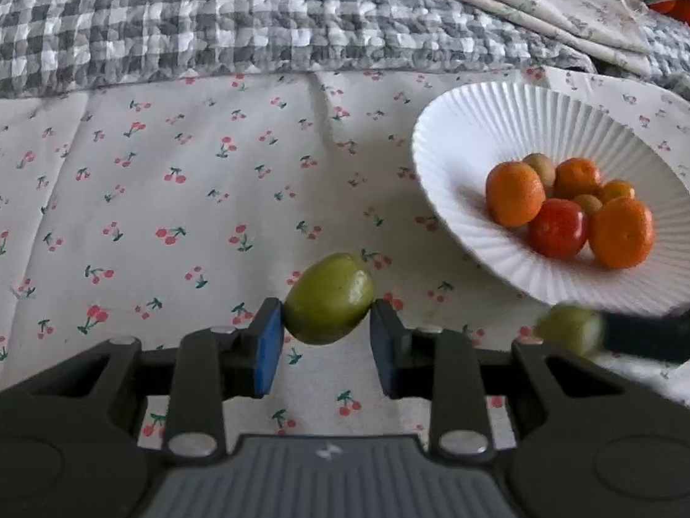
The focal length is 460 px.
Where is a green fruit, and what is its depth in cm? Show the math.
Location: (330, 306)
Edge pixels: (293, 336), (364, 265)
Size in pixels = sqrt((364 - 293)**2 + (336 - 265)**2) = 100 px
Actual size ~ 3.2 cm
Distance from the camera = focal length * actual size / size in pixels = 460 * 3.2 / 100 = 14.7 cm
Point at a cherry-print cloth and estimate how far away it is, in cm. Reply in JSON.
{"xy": [86, 218], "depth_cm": 25.2}
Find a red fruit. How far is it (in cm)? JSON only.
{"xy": [557, 226], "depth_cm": 23.6}
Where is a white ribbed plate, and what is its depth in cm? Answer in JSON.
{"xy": [488, 119], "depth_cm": 30.7}
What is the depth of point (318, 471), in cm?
5.5
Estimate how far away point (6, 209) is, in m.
0.249
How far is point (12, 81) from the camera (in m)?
0.321
